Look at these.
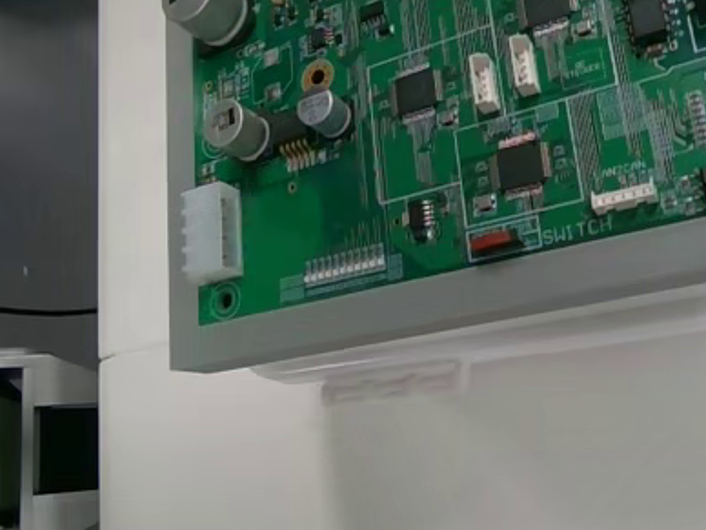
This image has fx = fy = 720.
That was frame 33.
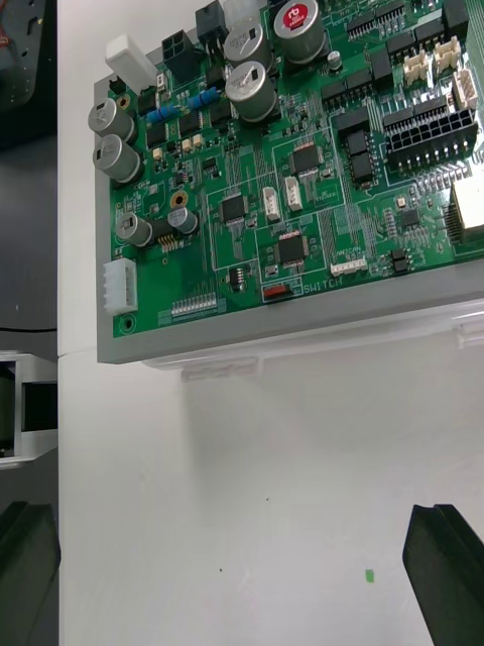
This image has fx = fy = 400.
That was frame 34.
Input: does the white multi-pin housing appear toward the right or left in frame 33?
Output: left
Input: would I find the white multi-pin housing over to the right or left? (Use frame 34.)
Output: left
